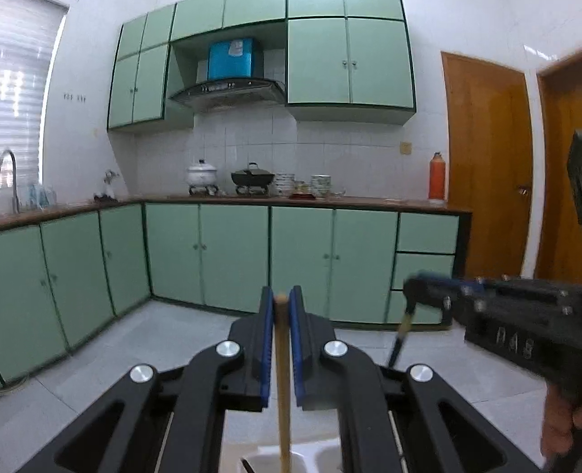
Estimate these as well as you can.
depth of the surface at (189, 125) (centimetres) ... 212
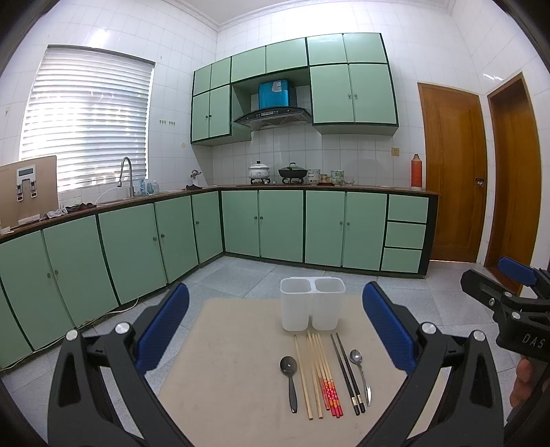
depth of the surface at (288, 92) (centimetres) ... 195
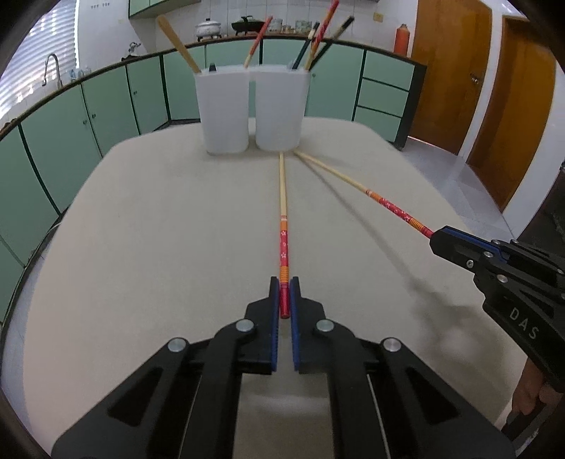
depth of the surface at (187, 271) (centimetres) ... 16
